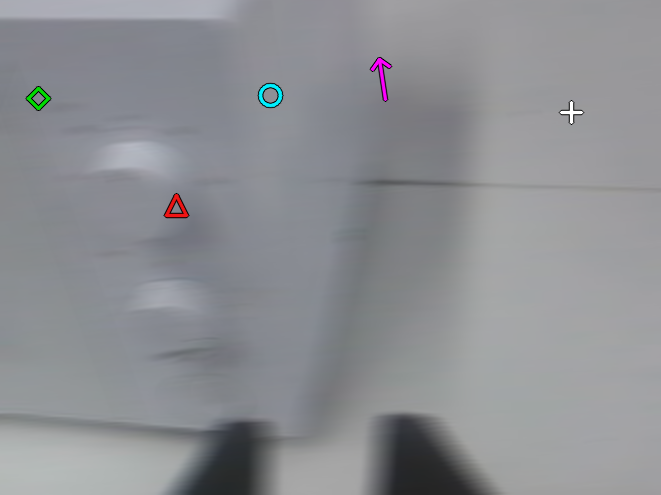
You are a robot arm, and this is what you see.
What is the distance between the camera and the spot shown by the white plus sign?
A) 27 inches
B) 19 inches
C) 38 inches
A
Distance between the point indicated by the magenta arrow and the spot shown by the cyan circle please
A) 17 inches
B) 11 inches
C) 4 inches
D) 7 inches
A
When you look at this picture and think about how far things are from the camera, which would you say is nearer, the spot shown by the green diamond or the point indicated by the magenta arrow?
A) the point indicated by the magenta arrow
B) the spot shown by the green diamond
B
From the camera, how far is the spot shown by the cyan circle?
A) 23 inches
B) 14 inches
B
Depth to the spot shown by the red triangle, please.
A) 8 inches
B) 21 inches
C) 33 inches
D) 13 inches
D
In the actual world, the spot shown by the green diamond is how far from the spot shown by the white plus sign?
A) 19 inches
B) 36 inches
A
